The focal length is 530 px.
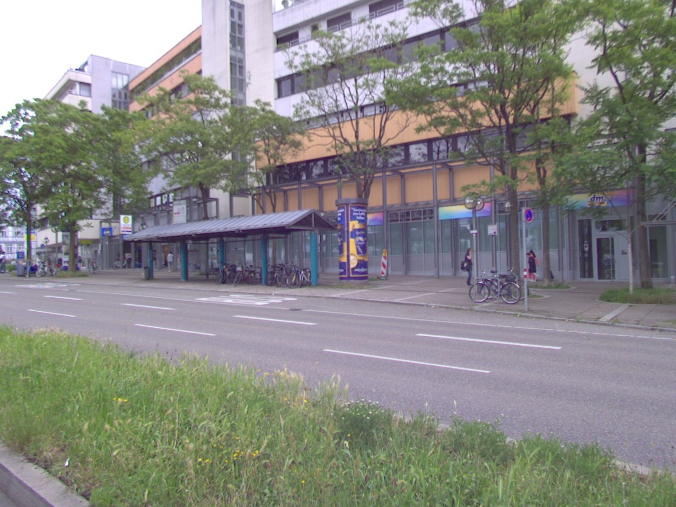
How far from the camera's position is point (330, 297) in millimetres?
21324

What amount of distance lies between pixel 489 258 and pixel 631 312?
616 inches

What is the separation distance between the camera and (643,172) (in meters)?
17.4

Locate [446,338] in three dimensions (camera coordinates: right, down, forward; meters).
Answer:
(2.25, 1.69, 10.86)

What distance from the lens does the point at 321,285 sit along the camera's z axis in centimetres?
2782

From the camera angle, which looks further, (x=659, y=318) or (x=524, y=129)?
(x=524, y=129)

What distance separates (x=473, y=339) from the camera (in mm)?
10767

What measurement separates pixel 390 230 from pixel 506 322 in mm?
20609

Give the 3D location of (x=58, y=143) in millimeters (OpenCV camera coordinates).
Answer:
(-18362, -6988, 35179)

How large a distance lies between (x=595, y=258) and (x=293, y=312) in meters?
17.7

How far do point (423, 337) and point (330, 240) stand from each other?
1036 inches

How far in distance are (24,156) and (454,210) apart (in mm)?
28432

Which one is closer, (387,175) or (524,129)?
(524,129)

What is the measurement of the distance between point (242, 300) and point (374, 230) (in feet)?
49.7

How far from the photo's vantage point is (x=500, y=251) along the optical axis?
2984cm

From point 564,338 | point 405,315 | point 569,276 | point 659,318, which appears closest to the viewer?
point 564,338

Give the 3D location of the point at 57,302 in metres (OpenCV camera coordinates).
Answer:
(-10.54, 1.78, 20.24)

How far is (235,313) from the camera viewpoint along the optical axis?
1648 centimetres

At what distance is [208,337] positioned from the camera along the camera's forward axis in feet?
35.2

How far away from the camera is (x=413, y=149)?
34.5 m

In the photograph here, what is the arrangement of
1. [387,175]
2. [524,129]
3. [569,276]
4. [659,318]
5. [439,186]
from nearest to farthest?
1. [659,318]
2. [524,129]
3. [569,276]
4. [439,186]
5. [387,175]

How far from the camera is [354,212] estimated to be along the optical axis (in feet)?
82.6

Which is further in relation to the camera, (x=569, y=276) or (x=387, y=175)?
(x=387, y=175)
